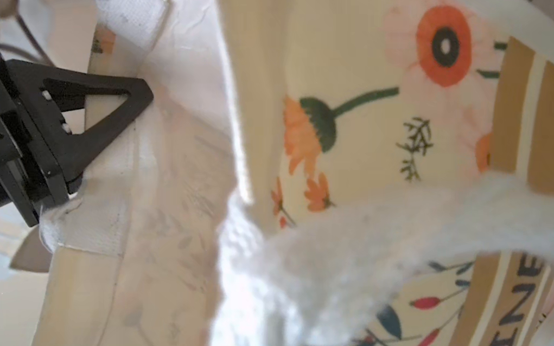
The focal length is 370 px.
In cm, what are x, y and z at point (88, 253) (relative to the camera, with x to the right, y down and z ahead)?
(-12.2, 5.0, 23.2)

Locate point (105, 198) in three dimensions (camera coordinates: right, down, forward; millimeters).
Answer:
(-111, 16, 236)

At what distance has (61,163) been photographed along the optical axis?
0.651ft

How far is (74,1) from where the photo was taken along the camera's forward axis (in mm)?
316

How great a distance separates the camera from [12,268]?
392 millimetres

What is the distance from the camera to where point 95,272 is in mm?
235

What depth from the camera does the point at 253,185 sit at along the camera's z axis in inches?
3.07

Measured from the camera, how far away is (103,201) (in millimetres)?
236

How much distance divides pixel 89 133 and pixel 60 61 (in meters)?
0.151

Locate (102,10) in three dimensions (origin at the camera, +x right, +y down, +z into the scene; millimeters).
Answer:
(-109, -94, 238)

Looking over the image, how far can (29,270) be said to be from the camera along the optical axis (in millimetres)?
398

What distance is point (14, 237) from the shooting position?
38.0 centimetres

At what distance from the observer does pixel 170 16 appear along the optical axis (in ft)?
0.779
